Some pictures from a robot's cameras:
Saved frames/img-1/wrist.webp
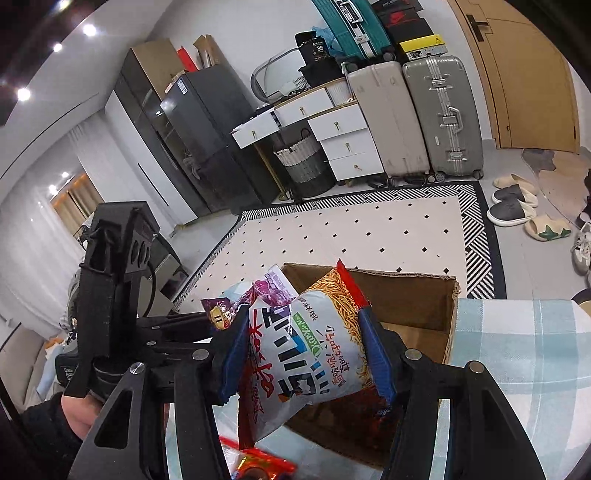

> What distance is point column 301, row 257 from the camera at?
139.2 cm.
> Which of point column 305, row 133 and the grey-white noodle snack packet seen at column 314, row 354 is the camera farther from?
Point column 305, row 133.
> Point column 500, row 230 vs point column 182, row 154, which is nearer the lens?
Point column 500, row 230.
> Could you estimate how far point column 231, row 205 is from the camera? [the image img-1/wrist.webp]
247.4 cm.
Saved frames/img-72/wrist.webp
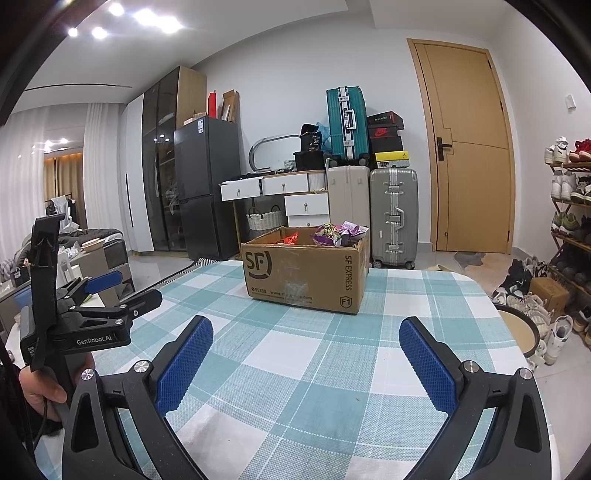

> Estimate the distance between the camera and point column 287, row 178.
190.0 cm.
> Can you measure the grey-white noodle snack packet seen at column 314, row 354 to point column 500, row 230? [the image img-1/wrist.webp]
120.0 cm.
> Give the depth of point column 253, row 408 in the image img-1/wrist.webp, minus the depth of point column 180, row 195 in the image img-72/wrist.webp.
-228.8 cm.
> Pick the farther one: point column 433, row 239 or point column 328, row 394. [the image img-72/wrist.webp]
Point column 433, row 239.
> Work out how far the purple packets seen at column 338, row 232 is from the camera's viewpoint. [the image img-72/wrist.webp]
39.0 cm.
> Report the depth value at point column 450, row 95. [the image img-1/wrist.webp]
84.6 cm.
